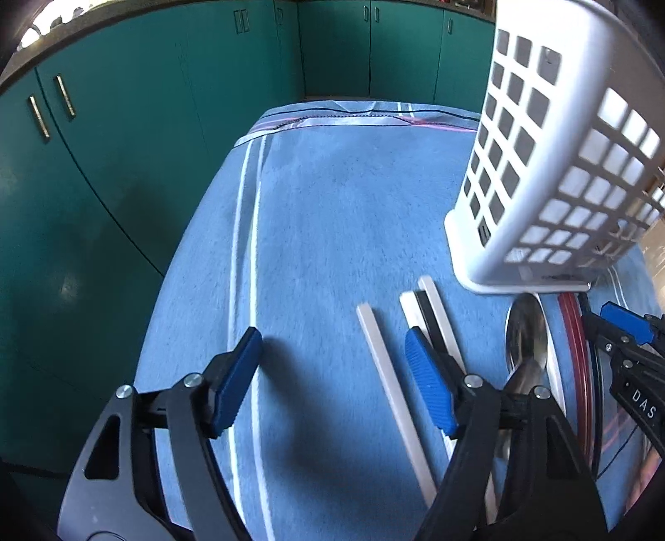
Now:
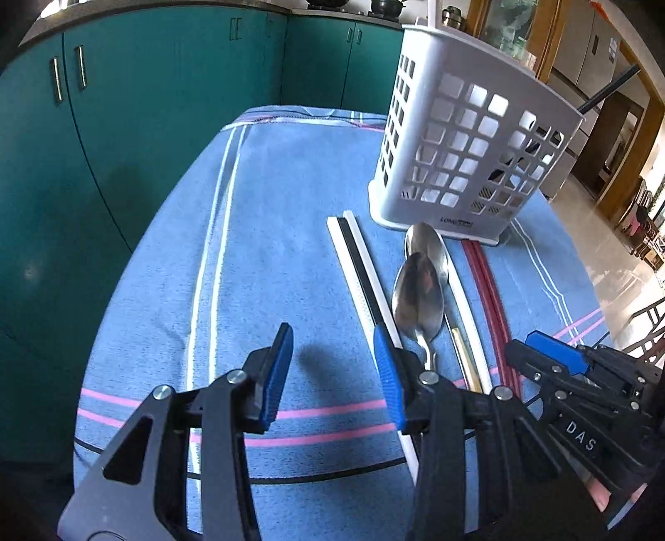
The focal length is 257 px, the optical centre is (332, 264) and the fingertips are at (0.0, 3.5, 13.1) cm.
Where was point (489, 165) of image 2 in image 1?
[616, 217]
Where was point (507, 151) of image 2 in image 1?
[637, 198]
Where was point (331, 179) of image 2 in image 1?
[393, 213]
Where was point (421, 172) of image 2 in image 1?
[540, 231]
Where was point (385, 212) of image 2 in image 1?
[478, 274]
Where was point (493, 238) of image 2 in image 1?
[586, 284]
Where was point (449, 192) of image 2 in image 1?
[562, 249]
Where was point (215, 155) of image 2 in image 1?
[228, 187]
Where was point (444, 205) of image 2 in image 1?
[551, 263]
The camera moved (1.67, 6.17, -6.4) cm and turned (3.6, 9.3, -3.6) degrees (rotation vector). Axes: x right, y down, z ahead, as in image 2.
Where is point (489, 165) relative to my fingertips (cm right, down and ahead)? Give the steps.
Same point in image 1: (616, 217)
Lens distortion: too large to triangulate
Depth ≈ 15.1 cm
Right of the camera ≈ 11.4 cm
Down from the camera ≈ -7.2 cm
Offset = (right, down, depth) − fingertips = (11.4, -7.2, 15.1) − (0.0, 3.5, 13.1) = (11.4, -10.7, 2.0) cm
Would closing now pinch that exact spot? no
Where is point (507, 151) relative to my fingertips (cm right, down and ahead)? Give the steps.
Same point in image 1: (637, 198)
Lens distortion: too large to triangulate
Depth ≈ 13.7 cm
Right of the camera ≈ 12.4 cm
Down from the camera ≈ -8.0 cm
Offset = (right, down, depth) − fingertips = (12.4, -8.0, 13.7) − (0.0, 3.5, 13.1) = (12.4, -11.5, 0.6) cm
Would closing now pinch that exact spot? no
